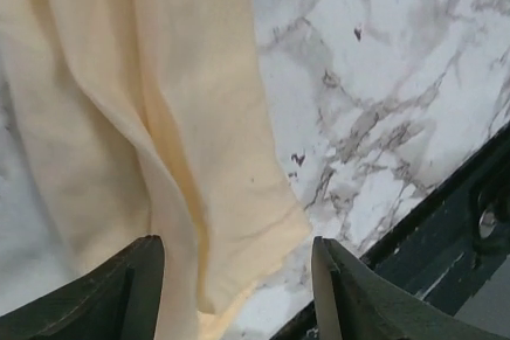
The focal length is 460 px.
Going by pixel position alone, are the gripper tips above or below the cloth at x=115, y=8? In the 2D image, the gripper tips are below the cloth at x=115, y=8.
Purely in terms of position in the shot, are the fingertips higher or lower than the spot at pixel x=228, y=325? The fingertips are higher in the shot.
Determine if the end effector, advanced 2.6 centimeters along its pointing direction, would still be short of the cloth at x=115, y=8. Yep
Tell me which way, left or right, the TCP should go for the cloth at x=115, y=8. From what I can see, left.
